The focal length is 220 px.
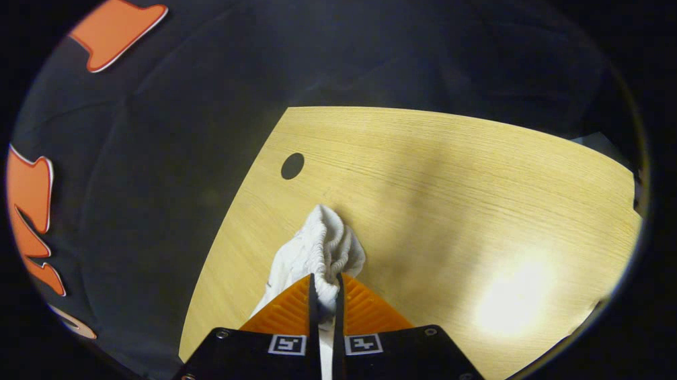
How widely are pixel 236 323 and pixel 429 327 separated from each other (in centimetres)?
37.1

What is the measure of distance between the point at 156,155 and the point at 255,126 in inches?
9.16

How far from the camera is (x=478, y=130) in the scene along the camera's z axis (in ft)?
0.707

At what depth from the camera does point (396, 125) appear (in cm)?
28.8

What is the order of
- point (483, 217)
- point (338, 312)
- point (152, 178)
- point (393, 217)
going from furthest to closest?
point (152, 178)
point (393, 217)
point (483, 217)
point (338, 312)

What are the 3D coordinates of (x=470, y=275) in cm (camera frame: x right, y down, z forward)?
(12.6, 9.1, 16.0)

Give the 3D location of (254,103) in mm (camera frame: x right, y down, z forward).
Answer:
(-183, -218, 417)

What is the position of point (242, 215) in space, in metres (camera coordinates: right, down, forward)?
(-0.190, 0.058, 0.395)

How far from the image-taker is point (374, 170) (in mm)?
274

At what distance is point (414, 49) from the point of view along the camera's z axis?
407 millimetres

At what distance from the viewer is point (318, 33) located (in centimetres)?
35.6

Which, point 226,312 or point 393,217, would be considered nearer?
point 393,217

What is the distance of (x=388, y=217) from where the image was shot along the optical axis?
0.237 meters

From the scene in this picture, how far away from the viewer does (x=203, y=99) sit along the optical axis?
0.331 meters

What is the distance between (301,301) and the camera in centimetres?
10.2

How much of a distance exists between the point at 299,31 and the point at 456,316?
1.959ft

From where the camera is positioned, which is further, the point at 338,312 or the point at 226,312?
the point at 226,312

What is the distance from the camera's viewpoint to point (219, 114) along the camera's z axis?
36.7cm

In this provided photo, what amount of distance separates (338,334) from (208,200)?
0.442m

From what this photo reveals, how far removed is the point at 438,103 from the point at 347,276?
62.1 cm

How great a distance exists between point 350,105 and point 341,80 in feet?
0.265

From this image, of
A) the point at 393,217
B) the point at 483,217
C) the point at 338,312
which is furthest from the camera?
the point at 393,217

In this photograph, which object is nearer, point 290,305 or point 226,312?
point 290,305
